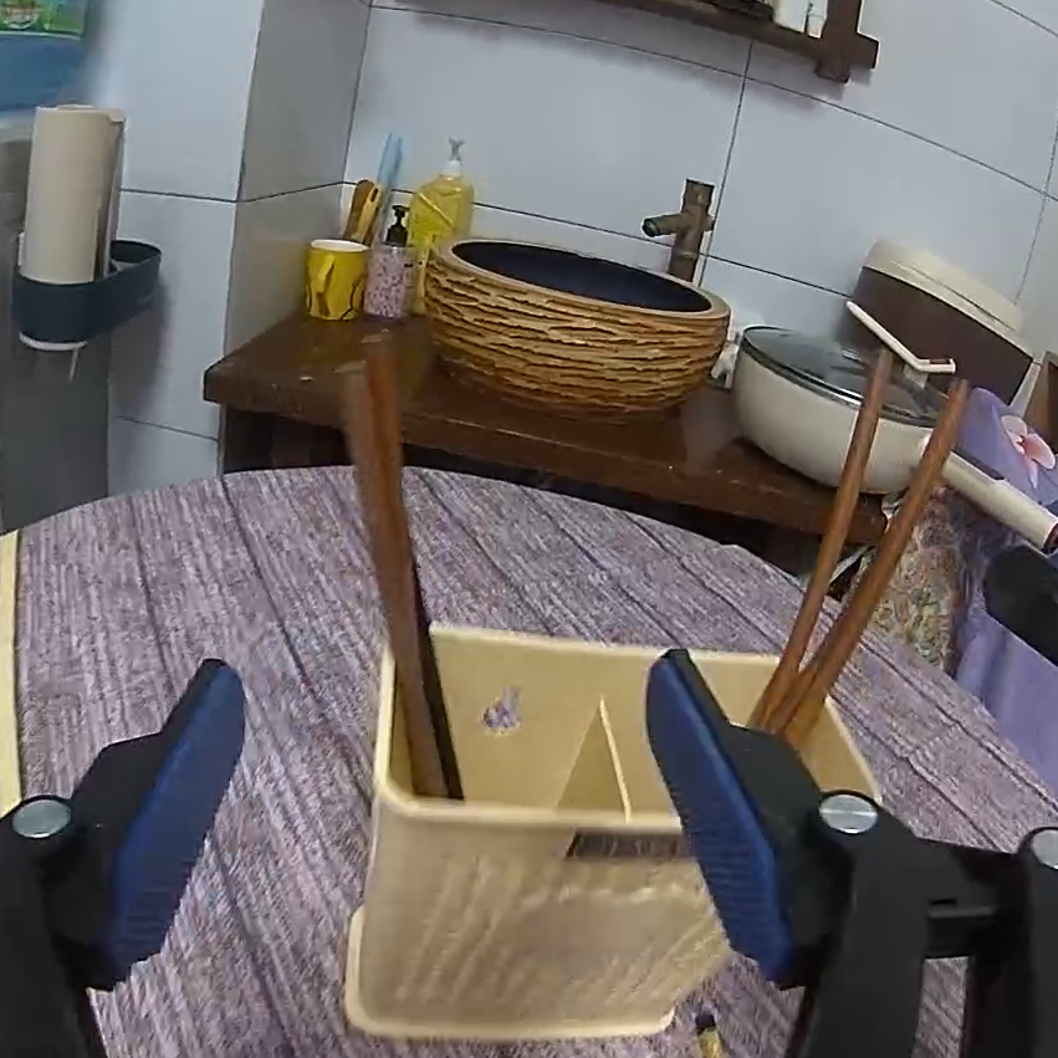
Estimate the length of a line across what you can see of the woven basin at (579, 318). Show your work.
Real span ~ 34.7 cm
Edge pixels: (421, 307), (716, 360)
Span in pixels = sqrt((716 - 421)**2 + (360 - 307)**2) = 300 px
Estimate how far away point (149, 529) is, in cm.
50.4
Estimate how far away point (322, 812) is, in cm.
32.3
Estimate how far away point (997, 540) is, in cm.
67.2
